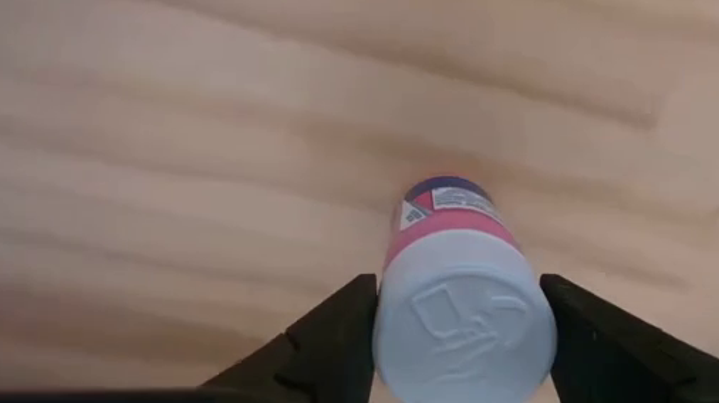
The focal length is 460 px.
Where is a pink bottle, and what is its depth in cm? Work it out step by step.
Pixel: (459, 310)
Edges: (379, 289), (551, 312)
Size in pixels = √((551 − 379)² + (312 − 289)²) = 174 px
Real size ≈ 3.5 cm
Depth = focal length × real size / size in pixels = 460 × 3.5 / 174 = 9.3 cm
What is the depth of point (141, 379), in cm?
20.6
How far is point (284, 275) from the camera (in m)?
0.188
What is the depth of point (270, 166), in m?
0.173
